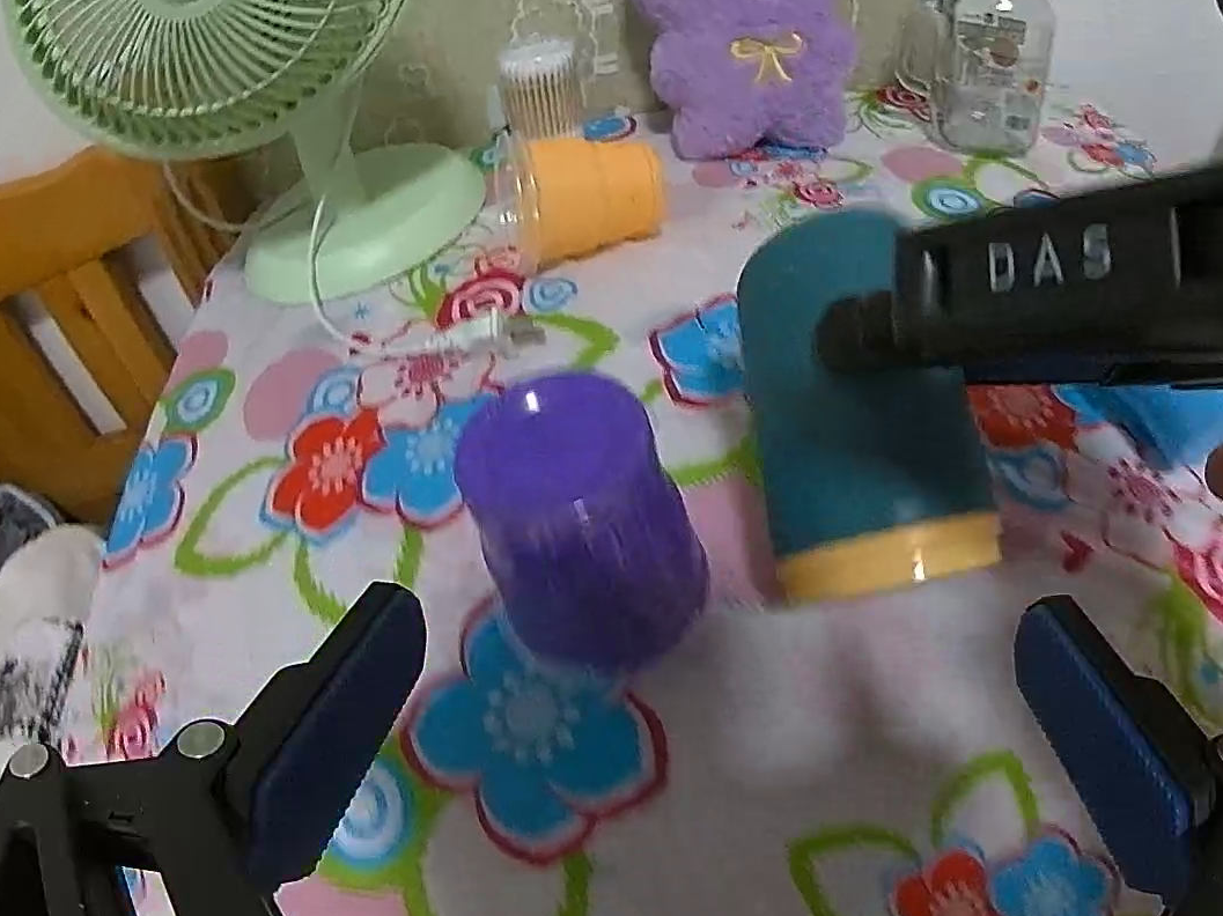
A shout from the camera bounces off each object. Which of the purple cup @ <595, 558> or the orange cup @ <582, 197> sends its echo back slower?
The orange cup.
If detections are sorted by top-left-origin y in descending order, which comes first, the purple cup @ <595, 558> or the orange cup @ <582, 197>?
The purple cup.
First claim: the purple cup @ <595, 558> is not nearer the camera than the orange cup @ <582, 197>. Second claim: the orange cup @ <582, 197> is not nearer the camera than the purple cup @ <595, 558>. Which is mistaken, the first claim or the second claim?
The first claim.
